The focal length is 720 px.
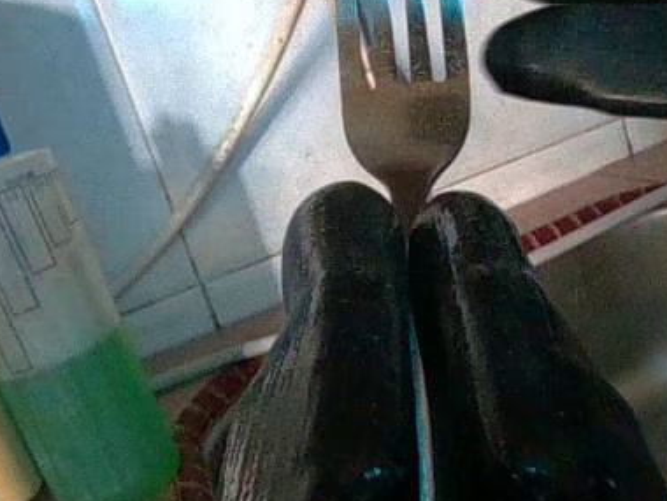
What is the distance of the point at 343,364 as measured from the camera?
0.065 metres

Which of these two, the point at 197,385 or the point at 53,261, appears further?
the point at 197,385

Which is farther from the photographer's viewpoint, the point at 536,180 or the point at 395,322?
the point at 536,180

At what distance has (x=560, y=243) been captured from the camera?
0.495 meters

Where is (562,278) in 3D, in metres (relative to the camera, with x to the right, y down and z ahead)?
(0.163, 0.020, 0.496)

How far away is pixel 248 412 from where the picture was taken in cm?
6.7

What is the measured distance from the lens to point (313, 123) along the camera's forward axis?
1.701 ft

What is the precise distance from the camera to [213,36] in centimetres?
48.8

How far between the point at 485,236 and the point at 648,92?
53 mm

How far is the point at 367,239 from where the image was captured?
0.087 metres

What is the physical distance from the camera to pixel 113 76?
1.558 feet

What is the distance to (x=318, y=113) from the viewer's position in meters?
0.517

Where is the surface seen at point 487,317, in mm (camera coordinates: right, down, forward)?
(15, 7, 70)

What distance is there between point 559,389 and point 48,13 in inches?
18.72

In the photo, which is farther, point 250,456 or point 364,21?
point 364,21

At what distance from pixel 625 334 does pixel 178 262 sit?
1.085 ft

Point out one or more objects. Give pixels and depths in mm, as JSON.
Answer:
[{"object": "white tiled wall", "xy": [144, 9], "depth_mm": 473}, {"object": "tines", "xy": [383, 44], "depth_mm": 115}]

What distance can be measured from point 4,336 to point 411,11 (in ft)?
0.866
